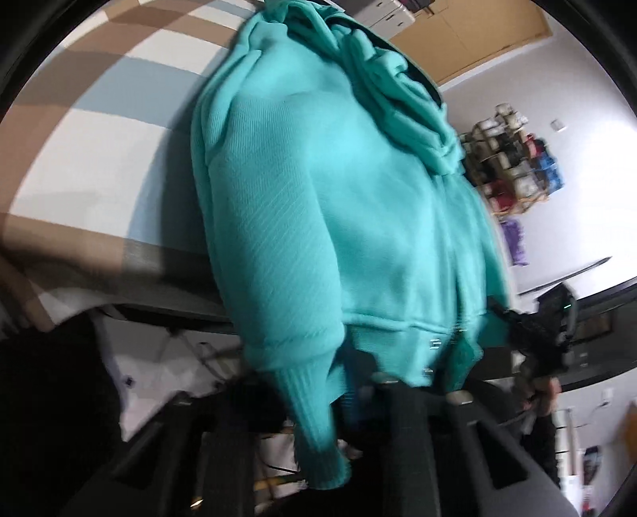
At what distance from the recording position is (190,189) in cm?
9.6

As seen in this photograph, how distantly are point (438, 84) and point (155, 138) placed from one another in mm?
2413

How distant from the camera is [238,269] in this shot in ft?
0.244

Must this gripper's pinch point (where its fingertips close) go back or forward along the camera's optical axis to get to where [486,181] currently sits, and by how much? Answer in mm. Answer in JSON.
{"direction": "forward", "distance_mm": 1074}

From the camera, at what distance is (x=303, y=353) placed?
0.231 feet

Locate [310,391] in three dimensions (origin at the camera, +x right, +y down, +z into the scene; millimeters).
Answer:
(-2, 38, 71)

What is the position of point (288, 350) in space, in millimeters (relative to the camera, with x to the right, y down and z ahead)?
(-9, 24, 70)

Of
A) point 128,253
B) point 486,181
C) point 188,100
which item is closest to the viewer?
point 128,253

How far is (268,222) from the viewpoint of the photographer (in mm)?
76

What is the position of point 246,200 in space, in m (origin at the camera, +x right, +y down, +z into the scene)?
(-0.024, -0.024, 0.076)

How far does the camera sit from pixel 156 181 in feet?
0.280

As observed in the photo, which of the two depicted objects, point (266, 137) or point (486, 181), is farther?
point (486, 181)

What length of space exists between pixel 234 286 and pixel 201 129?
76 mm

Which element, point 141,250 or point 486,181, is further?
point 486,181

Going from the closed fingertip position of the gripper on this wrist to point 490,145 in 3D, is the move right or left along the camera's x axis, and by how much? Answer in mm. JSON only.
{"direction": "right", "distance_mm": 1115}

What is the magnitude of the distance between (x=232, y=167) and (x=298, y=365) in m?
0.071

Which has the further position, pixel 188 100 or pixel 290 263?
pixel 188 100

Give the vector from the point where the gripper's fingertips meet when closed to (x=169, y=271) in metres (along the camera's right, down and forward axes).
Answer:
(-0.058, -0.035, -0.047)

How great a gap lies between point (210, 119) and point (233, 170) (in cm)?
3.6

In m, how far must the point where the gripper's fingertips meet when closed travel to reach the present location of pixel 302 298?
0.063

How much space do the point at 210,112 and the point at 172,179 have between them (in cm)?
3.5

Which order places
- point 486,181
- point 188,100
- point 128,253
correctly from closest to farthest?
1. point 128,253
2. point 188,100
3. point 486,181

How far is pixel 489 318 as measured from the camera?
0.990 feet

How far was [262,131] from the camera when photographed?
0.085m

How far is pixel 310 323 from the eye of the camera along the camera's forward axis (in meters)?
0.073

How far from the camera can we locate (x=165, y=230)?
0.085 m

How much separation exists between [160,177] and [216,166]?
33mm
